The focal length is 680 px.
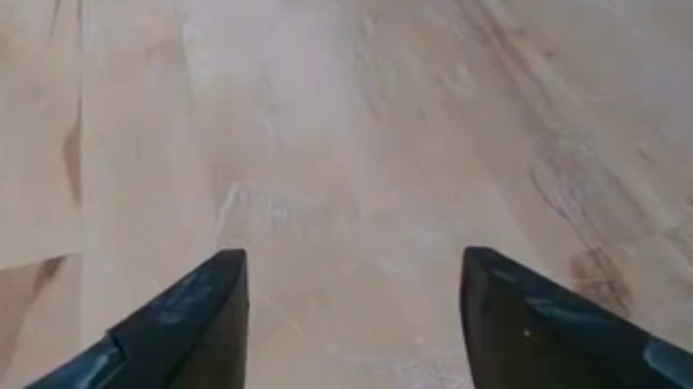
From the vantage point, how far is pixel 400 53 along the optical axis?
0.878ft

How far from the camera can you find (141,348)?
70 millimetres

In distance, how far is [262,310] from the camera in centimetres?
19.4

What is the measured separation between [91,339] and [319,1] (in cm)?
17.5

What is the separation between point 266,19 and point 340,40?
3.6cm

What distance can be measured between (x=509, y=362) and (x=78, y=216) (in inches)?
6.65

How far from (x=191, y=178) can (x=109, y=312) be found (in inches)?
2.15

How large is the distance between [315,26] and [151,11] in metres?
0.077

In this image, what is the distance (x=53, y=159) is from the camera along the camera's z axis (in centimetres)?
24.0

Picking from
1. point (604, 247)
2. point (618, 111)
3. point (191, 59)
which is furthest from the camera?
point (191, 59)

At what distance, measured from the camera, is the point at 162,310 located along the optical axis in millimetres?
79

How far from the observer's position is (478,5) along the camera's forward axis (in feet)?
0.939

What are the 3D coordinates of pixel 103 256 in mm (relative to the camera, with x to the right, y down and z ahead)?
(-76, 19, 209)

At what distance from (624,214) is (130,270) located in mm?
149

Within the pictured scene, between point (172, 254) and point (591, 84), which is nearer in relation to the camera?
point (172, 254)

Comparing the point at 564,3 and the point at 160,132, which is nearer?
the point at 160,132

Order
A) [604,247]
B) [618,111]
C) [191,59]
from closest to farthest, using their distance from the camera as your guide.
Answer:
[604,247]
[618,111]
[191,59]

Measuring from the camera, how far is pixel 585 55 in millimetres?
261

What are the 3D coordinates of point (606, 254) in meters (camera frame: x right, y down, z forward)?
(0.073, 0.017, 0.201)

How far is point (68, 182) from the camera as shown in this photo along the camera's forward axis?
231 millimetres

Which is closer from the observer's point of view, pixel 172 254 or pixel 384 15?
pixel 172 254

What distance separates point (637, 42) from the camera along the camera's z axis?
0.264m

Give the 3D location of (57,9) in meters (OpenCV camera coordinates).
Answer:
(-0.135, -0.087, 0.307)
